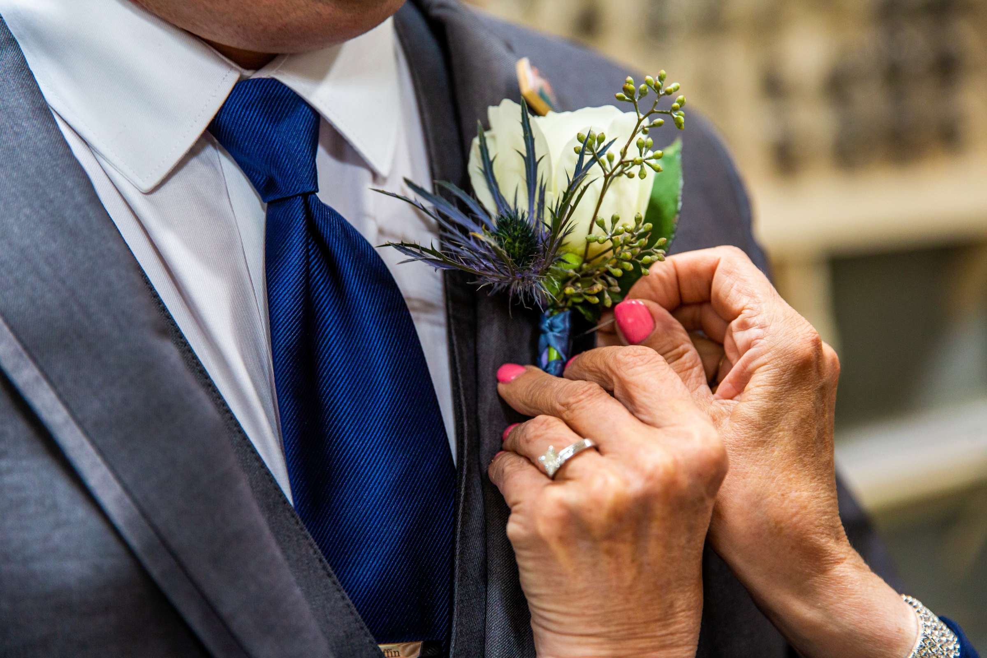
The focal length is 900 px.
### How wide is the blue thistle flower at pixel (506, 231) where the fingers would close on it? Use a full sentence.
For the blue thistle flower at pixel (506, 231), the width is 2.8 in.

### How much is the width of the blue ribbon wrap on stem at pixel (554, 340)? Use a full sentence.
A grasp on the blue ribbon wrap on stem at pixel (554, 340) requires a jaw opening of about 0.5 in.

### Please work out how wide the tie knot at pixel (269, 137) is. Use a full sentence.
The tie knot at pixel (269, 137) is approximately 1.5 in in width.

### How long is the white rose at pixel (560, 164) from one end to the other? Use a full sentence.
Tip to tip, the white rose at pixel (560, 164) measures about 2.8 in.

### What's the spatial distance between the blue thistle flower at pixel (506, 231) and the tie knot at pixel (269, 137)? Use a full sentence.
The estimated distance from the tie knot at pixel (269, 137) to the blue thistle flower at pixel (506, 231) is 4.1 in.

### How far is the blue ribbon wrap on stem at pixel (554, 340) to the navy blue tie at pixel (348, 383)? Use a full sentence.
The actual distance between the blue ribbon wrap on stem at pixel (554, 340) and the navy blue tie at pixel (348, 383) is close to 3.5 in.

